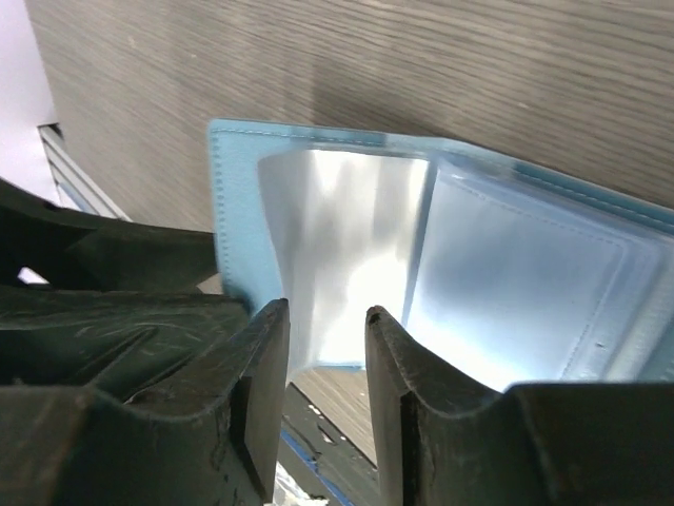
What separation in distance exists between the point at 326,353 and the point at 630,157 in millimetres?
120

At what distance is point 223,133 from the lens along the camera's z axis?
0.15 m

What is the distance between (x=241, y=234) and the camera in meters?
0.16

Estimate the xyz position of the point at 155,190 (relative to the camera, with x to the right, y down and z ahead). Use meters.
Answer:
(-0.138, -0.047, 0.344)

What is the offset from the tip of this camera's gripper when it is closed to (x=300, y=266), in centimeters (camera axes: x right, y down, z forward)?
(-0.9, -1.5, 0.8)

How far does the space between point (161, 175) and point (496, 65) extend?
261 millimetres

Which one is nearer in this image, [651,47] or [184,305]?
[651,47]

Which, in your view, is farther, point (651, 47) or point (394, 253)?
point (394, 253)

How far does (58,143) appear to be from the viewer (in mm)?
515

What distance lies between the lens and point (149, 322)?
0.16 meters

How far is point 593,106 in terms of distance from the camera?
0.360 feet

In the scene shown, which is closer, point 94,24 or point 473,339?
point 473,339

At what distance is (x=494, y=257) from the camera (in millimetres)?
129

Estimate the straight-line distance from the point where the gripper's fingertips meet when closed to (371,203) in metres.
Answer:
0.04

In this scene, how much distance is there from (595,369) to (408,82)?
0.10 m

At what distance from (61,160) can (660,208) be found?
0.59 metres

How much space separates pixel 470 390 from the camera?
77 mm

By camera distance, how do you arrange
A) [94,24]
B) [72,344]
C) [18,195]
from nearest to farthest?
[72,344] → [18,195] → [94,24]

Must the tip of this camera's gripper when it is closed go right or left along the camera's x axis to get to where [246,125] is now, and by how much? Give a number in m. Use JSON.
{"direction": "left", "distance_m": 0.025}

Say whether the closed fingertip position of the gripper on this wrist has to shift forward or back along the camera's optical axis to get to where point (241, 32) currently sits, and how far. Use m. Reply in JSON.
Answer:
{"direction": "forward", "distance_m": 0.048}

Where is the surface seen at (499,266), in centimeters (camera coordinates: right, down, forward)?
(4.6, 0.4, 12.9)

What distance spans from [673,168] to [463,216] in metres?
0.05

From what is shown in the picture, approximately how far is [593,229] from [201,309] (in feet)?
0.42

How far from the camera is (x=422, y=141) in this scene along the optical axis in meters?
0.14

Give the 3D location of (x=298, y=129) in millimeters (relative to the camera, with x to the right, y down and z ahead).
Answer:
(-12, -39, 143)

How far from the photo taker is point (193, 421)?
0.05m

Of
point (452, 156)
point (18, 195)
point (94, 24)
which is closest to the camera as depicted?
point (452, 156)
